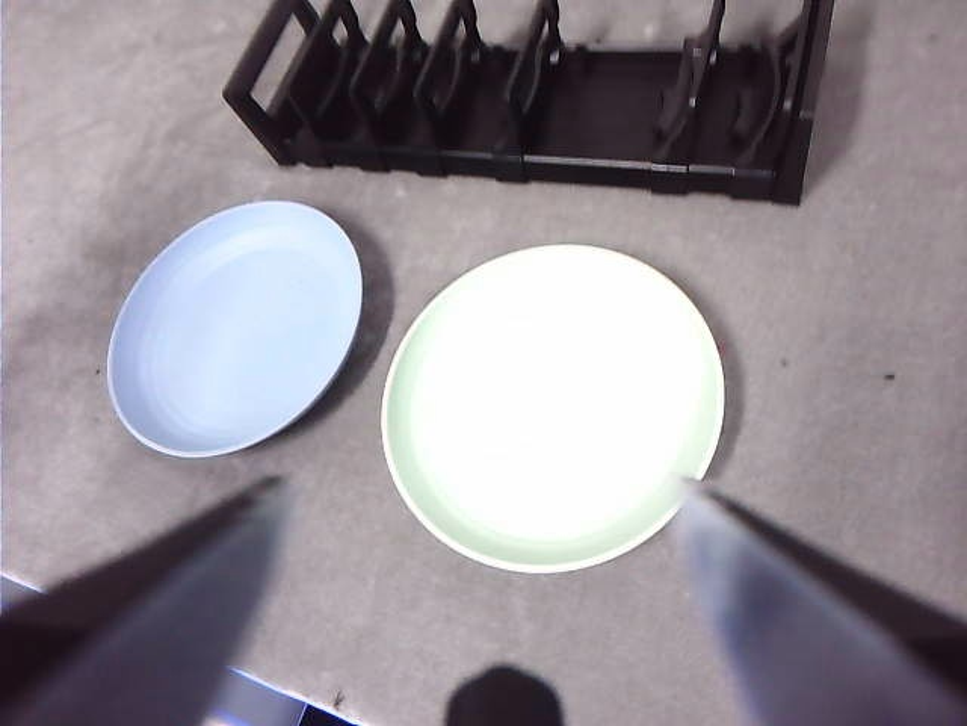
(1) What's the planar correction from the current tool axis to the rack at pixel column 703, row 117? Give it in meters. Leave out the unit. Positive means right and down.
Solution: (0.140, -0.059)
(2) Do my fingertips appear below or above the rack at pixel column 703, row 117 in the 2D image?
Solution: Below
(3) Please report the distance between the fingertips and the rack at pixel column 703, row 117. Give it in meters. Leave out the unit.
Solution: 0.400
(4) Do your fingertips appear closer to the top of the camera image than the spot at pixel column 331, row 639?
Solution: Yes
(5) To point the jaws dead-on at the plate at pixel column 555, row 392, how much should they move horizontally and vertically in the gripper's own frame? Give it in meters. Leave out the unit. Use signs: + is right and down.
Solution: (0.037, 0.097)
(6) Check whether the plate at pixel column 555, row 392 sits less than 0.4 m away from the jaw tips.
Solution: Yes
